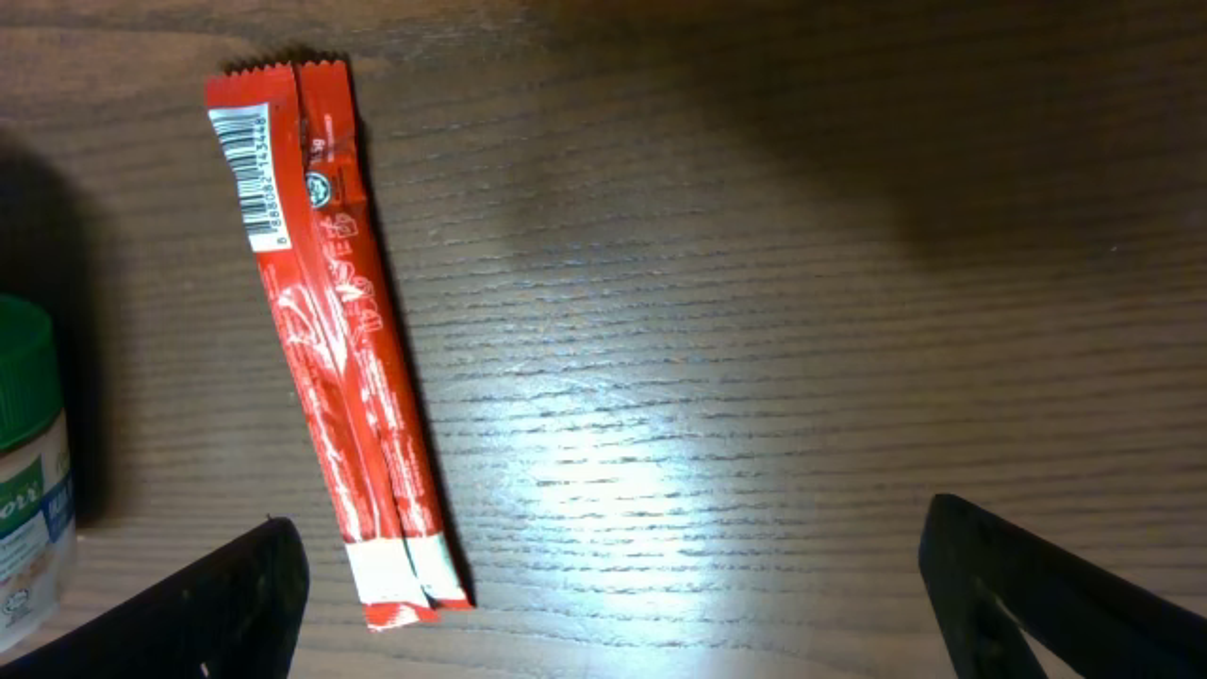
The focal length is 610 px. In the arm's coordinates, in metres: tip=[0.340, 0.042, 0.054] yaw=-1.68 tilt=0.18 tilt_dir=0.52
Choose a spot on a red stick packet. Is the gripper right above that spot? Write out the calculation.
Red stick packet: pixel (283, 115)
Where the gripper would land: (626, 402)
Offset right in the picture ≈ -0.077 m
Offset up in the picture ≈ 0.069 m
Picture right, in the arm's axes = (cos(yaw), sin(yaw)) = (cos(-1.68), sin(-1.68)) = (-0.109, -0.994)
Picture up, in the arm's axes = (-sin(yaw), cos(yaw)) = (0.994, -0.109)
Move = offset right × picture right + offset up × picture up = -0.077 × (-0.109, -0.994) + 0.069 × (0.994, -0.109) = (0.077, 0.069) m
Target = tip + move = (0.340, 0.042) + (0.077, 0.069) = (0.417, 0.111) m
Distance to move = √(0.077² + 0.069²) = 0.103 m
Lined up (within 0.02 m)? 0.103 ≥ 0.02, so no
